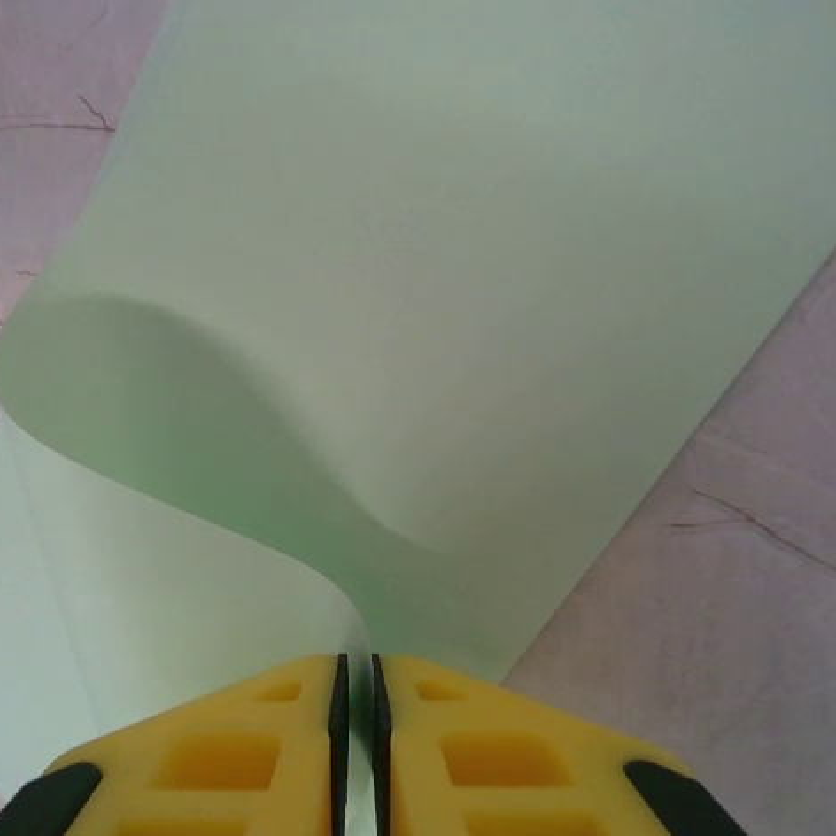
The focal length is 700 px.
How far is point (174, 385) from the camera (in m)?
0.113
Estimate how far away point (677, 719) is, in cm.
9.1
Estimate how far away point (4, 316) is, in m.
0.124
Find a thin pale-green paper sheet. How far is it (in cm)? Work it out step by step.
Position in the image: (413, 273)
Opposite edges: (118, 134), (621, 521)
Size in pixels = √((621 - 118)² + (521 - 134)²) = 635 px
Physical size ≈ 9.6 cm
Distance from the camera = focal length · physical size / size in pixels = 700 · 9.6 / 635 = 10.6 cm
